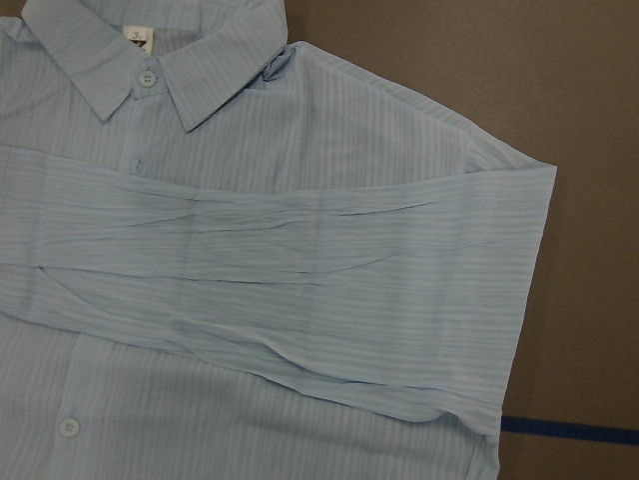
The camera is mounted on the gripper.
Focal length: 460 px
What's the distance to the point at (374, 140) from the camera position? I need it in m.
0.340
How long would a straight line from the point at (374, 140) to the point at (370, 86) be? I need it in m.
0.043
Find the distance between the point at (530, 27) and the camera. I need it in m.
0.352
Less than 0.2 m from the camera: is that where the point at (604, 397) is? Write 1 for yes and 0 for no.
0
